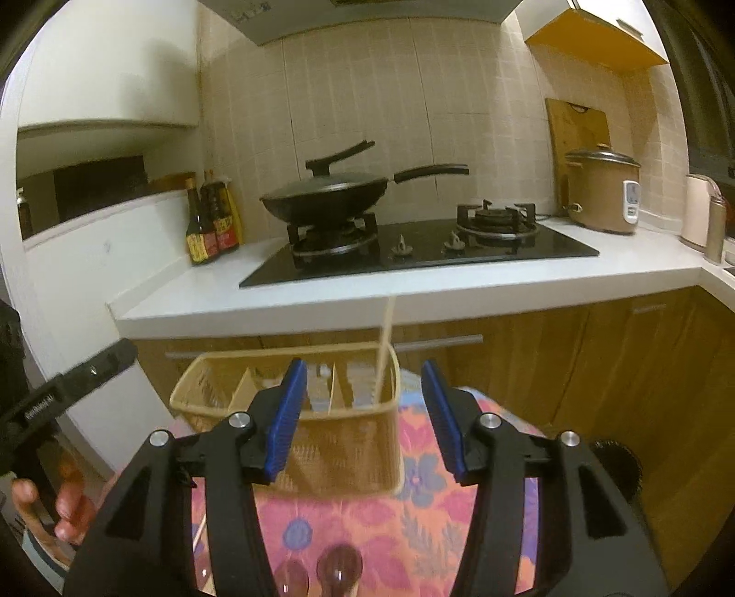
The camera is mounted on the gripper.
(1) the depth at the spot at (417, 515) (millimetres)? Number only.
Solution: 208
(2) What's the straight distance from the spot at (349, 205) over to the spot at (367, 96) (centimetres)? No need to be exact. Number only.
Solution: 50
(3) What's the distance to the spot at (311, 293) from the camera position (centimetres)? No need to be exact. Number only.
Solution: 44
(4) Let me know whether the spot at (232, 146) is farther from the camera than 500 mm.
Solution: Yes
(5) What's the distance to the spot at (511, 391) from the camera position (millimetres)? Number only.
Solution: 492
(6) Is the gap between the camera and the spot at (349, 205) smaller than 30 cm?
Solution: No
